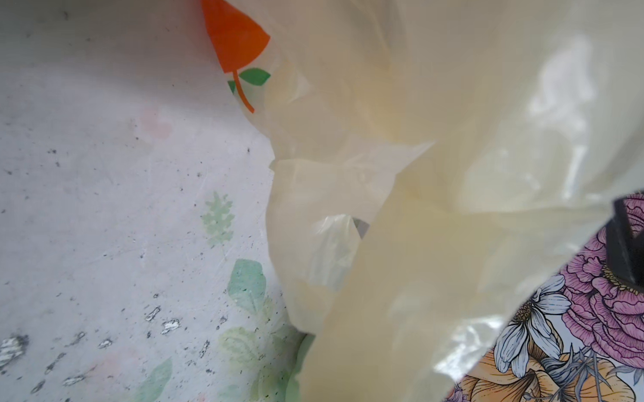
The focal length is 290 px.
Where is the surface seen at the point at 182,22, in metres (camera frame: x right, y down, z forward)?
(-0.070, -0.085, 0.152)

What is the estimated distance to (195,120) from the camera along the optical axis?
0.170 metres

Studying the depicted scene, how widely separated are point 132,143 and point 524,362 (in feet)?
2.780

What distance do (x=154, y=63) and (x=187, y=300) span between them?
13.5 cm

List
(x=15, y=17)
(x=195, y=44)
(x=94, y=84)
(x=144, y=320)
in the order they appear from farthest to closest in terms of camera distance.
(x=144, y=320) → (x=195, y=44) → (x=94, y=84) → (x=15, y=17)

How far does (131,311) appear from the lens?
17.5 centimetres

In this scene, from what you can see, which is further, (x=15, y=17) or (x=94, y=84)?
(x=94, y=84)

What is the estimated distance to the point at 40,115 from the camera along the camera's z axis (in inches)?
5.02

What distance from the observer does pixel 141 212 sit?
164mm

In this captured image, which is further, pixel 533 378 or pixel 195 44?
pixel 533 378

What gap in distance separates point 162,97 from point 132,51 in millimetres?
22

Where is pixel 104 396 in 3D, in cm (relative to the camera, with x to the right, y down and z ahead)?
(-12.6, 10.7, 17.8)

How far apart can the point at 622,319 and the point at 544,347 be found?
0.513 feet

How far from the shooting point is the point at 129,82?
14.5 cm

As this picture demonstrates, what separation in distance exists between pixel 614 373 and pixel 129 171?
34.12 inches

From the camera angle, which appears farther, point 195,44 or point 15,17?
point 195,44

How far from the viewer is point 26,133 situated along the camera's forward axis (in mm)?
126

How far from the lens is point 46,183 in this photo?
5.31 inches

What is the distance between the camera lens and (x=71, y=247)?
147 mm

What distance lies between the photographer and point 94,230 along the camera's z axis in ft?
0.499

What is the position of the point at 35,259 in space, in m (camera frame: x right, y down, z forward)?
(-0.129, 0.025, 0.140)

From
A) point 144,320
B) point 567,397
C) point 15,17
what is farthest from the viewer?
point 567,397

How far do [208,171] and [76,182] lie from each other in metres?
0.061
